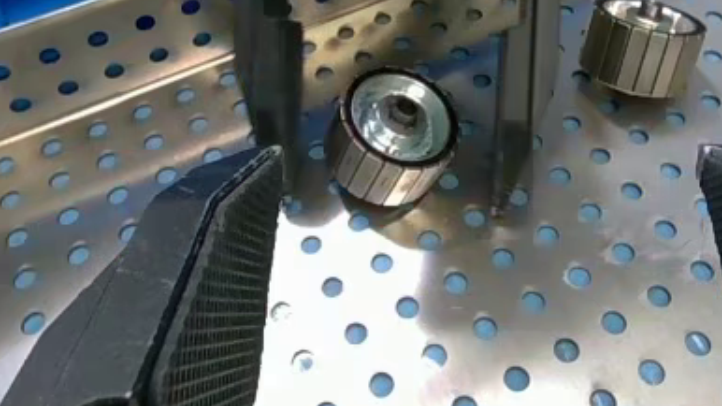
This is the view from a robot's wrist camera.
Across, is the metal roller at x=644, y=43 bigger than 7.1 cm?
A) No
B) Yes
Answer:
A
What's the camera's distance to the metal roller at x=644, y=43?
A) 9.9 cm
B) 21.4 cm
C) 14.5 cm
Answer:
B
